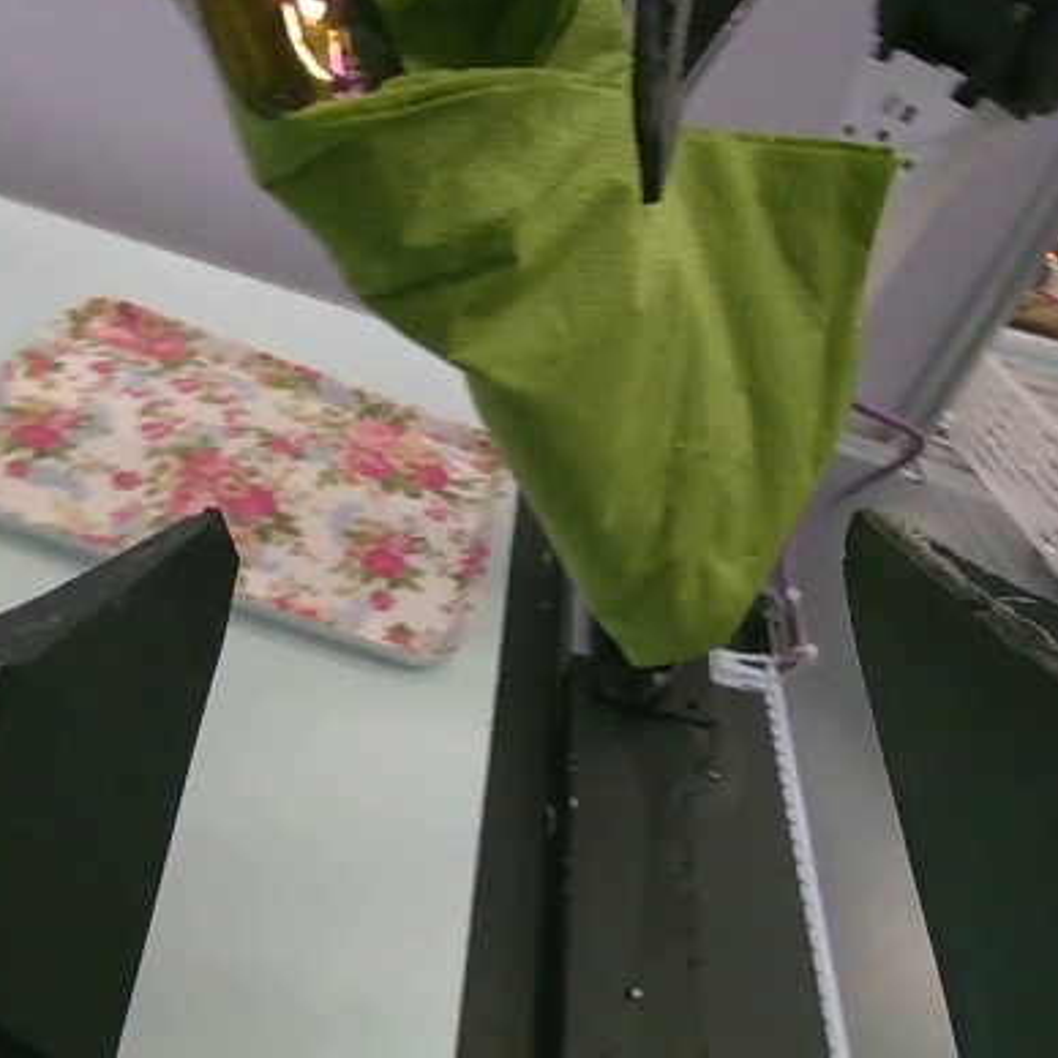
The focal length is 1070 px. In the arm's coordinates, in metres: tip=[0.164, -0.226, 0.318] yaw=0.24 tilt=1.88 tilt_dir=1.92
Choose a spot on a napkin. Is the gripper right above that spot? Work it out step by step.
Napkin: at (617, 347)
Going straight down, the gripper lands: below the image
Error right in the image ≈ 0.006 m
Error up in the image ≈ 0.019 m
Image right, in the arm's axes = (cos(yaw), sin(yaw)) = (cos(0.24), sin(0.24)) = (0.971, 0.238)
Image up, in the arm's axes = (-sin(yaw), cos(yaw)) = (-0.238, 0.971)
Move = error right · image right + error up · image up = 0.006 · (0.971, 0.238) + 0.019 · (-0.238, 0.971) = (0.001, 0.020) m
New position = tip + move = (0.164, -0.226) + (0.001, 0.020) = (0.165, -0.206) m
Length of the move = √(0.001² + 0.020²) = 0.02002 m
Lined up (within 0.02 m)? 0.02002 ≥ 0.02, so no
